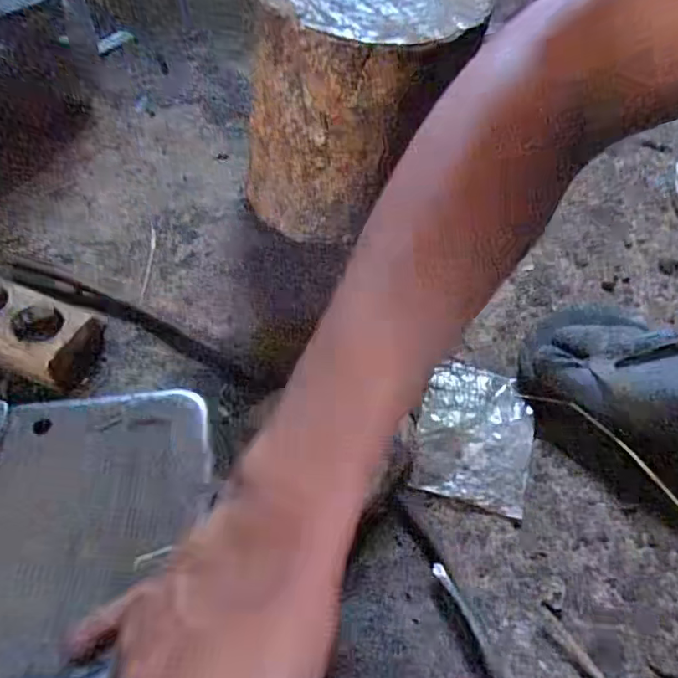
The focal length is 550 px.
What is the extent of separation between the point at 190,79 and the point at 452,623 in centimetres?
68.5

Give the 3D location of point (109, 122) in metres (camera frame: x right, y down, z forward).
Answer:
(-0.262, -0.246, 0.624)

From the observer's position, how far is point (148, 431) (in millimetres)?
353

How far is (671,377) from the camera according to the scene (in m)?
0.406

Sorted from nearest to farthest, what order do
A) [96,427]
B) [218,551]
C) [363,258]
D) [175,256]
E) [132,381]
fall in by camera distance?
[218,551] → [363,258] → [96,427] → [132,381] → [175,256]

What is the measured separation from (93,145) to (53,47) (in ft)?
0.337

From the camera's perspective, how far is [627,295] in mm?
531

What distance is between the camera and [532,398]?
43.9 centimetres

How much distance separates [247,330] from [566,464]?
0.926 ft

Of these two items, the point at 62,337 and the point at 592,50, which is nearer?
the point at 592,50

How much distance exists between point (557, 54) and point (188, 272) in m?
0.369

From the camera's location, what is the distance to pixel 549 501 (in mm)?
402

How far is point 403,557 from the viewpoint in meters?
0.375

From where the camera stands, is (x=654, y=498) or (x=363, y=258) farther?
(x=654, y=498)

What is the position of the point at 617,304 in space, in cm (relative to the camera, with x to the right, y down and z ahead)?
(26.5, -3.3, 52.2)

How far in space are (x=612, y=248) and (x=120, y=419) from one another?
1.627 feet

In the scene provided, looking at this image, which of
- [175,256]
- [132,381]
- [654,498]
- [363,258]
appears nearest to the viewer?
[363,258]

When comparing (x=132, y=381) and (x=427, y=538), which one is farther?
(x=132, y=381)

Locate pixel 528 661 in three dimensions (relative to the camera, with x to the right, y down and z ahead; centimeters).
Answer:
(11.9, 20.2, 34.2)

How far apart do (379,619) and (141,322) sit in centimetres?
30.3

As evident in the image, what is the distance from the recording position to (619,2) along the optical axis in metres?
0.219

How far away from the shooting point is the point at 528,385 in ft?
1.440

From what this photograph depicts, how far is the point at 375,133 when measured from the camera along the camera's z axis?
1.451 ft
